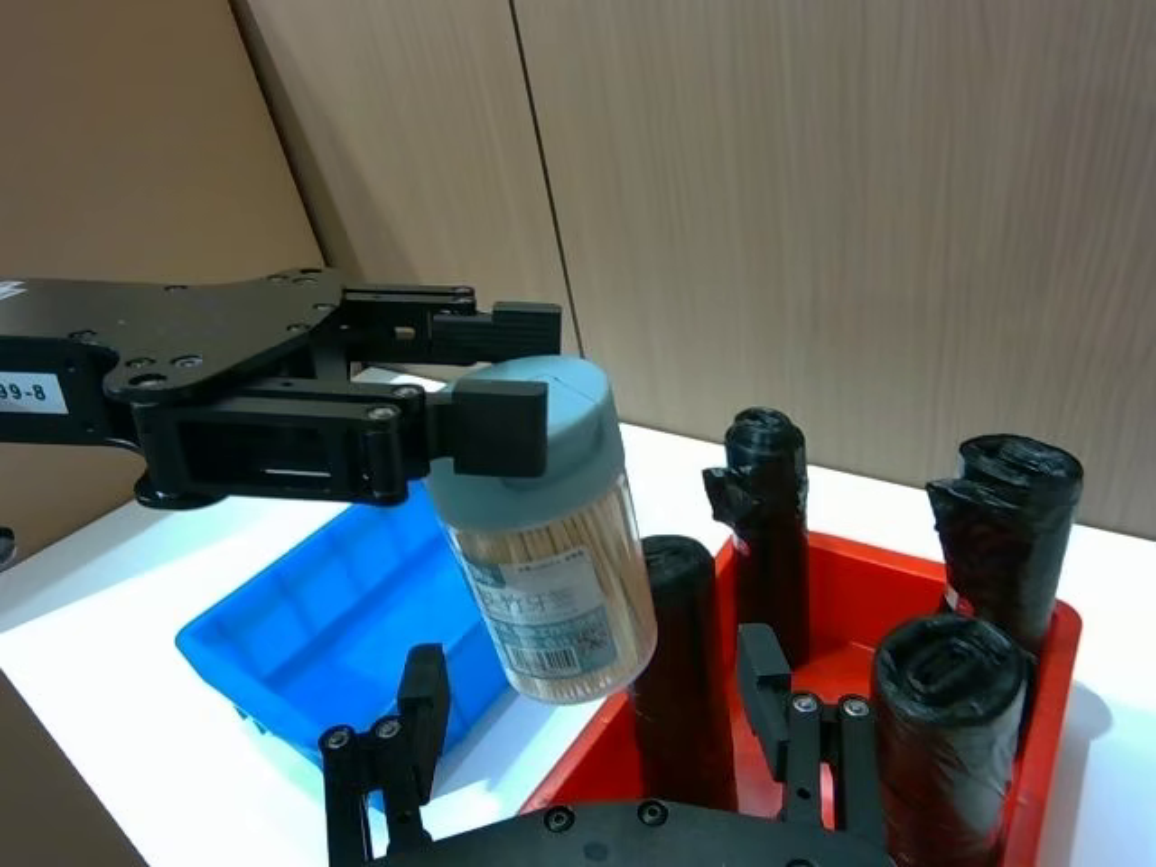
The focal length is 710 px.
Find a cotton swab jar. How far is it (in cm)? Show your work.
Position in the image: (551, 578)
Edge pixels: (454, 549), (635, 515)
Span in the image = sqrt((635 - 454)**2 + (549 - 515)**2) = 184 px
Real span ~ 4.5 cm
Distance from the camera = focal length * real span / span in the image = 710 * 4.5 / 184 = 17.4 cm
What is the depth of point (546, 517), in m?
0.159
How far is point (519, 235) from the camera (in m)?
0.676
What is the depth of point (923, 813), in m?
0.231
